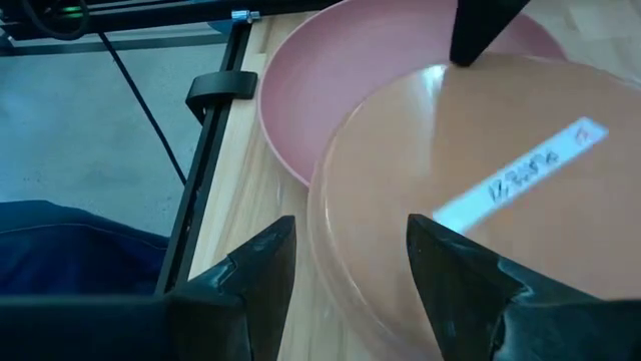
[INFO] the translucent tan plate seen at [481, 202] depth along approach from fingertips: 3.0 centimetres
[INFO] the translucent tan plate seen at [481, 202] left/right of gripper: Right
